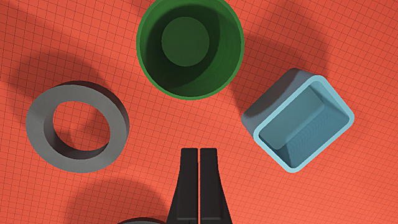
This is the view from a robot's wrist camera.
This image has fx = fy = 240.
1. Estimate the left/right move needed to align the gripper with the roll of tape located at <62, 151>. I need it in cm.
left: 17.1 cm
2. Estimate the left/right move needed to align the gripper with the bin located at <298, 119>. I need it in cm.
right: 13.9 cm
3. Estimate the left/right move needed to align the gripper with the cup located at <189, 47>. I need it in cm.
left: 1.1 cm
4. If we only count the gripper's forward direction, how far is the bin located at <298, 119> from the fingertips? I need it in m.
0.180 m
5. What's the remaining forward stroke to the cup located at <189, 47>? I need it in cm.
20.2 cm
